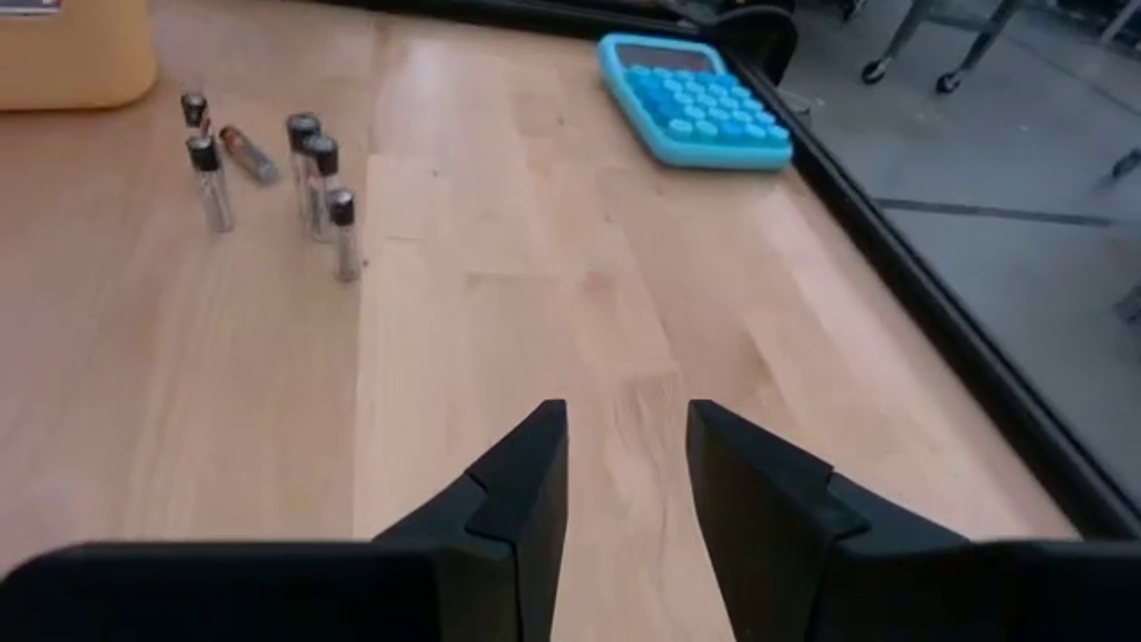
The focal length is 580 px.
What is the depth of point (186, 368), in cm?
21.3
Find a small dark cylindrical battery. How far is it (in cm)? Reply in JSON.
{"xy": [200, 143], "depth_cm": 23.6}
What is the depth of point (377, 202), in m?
0.300
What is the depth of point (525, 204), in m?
0.327
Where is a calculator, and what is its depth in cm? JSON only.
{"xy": [703, 123], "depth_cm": 38.3}
